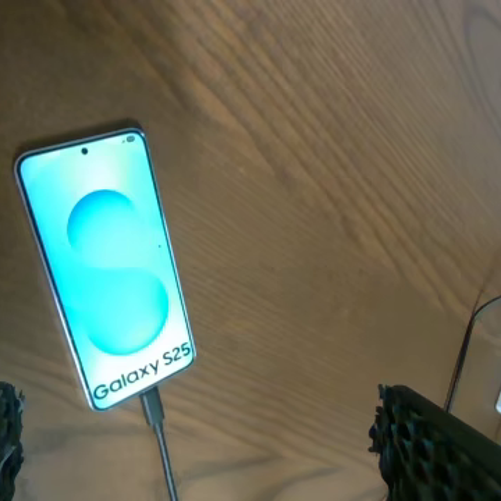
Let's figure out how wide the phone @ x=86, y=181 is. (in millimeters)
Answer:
68 millimeters
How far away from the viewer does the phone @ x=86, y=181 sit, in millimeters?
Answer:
226 millimeters
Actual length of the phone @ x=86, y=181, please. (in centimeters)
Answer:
14.4 centimeters
